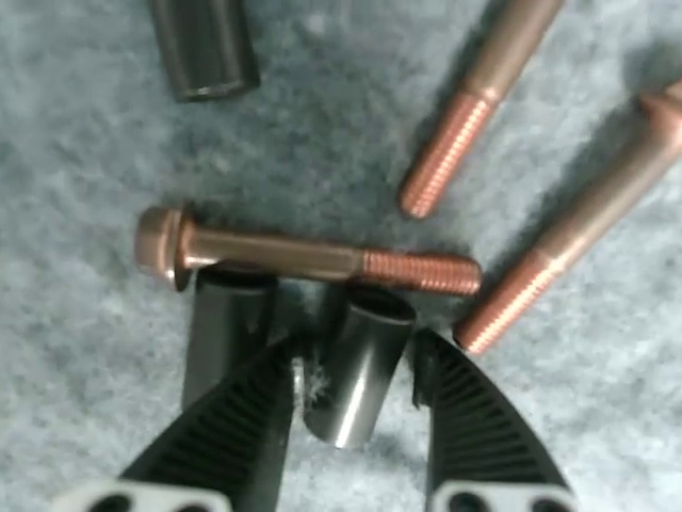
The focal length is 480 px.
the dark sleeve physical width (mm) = 16
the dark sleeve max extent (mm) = 37
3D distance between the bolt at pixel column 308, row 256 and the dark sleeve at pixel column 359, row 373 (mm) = 28
